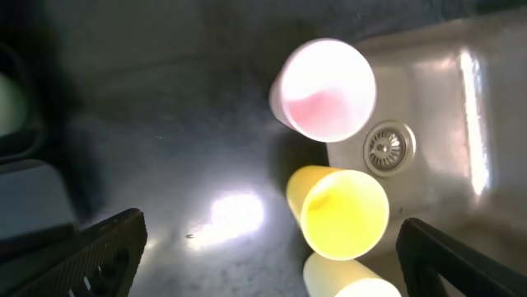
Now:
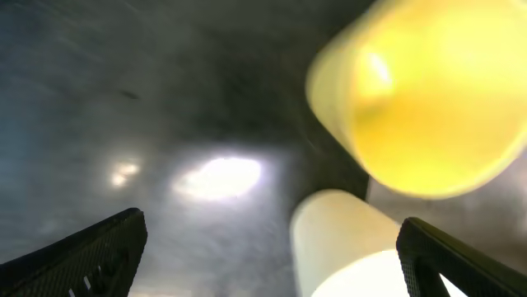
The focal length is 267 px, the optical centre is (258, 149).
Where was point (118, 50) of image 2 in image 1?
[170, 217]
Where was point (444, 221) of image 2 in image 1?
[387, 241]
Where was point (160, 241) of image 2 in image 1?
out of view
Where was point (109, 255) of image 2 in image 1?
on the gripper
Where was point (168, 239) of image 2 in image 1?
out of view
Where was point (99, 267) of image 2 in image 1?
on the gripper
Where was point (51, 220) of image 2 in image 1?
out of view
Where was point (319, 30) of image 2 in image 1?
[275, 166]
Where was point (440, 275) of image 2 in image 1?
on the gripper
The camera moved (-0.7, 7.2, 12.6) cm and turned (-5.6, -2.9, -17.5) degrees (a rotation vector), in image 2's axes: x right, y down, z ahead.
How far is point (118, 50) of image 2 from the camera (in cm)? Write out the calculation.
Match in image 1: (170, 217)
Lens distortion: small
With the camera's turn undone = (170, 217) rotated by (5.6, 2.9, 17.5) degrees = (174, 163)
Shift in y = 163 − 50 = 113 px
Pixels from centre = 163 − 149 = 14 px
Depth = (focal length × move down − pixels from centre × move ahead) ÷ shift = (267 × 7.2 − 14 × 12.6) ÷ 113 = (1922.4 − 176.4) ÷ 113 = 1746 ÷ 113 = 15.5 cm
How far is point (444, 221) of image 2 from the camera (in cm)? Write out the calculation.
Match in image 1: (387, 241)
Lens distortion: small
With the camera's turn undone = (387, 241) rotated by (5.6, 2.9, 17.5) degrees = (369, 250)
Shift in x = 369 − 444 = -75 px
Pixels from centre = 369 − 258 = 111 px
Depth = (focal length × move right − pixels from centre × move ahead) ÷ shift = (267 × (-0.7) − 111 × 12.6) ÷ (-75) = (-186.9 − 1398.6) ÷ (-75) = -1585.5 ÷ (-75) = 21.1 cm
